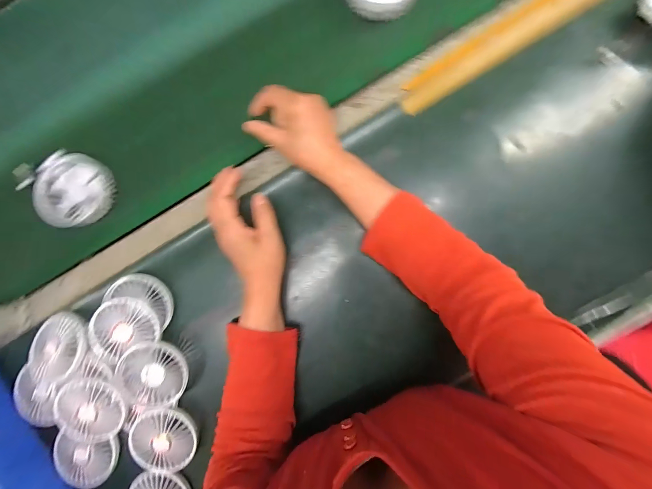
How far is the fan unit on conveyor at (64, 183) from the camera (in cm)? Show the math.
Edges: (15, 189), (117, 189)
Physical size ≈ 14.7 cm
Size in pixels = 117 − 15 = 102 px
Focal length ≈ 300 px
Depth = focal length × physical size ÷ size in pixels = 300 × 14.7 ÷ 102 = 43.2 cm
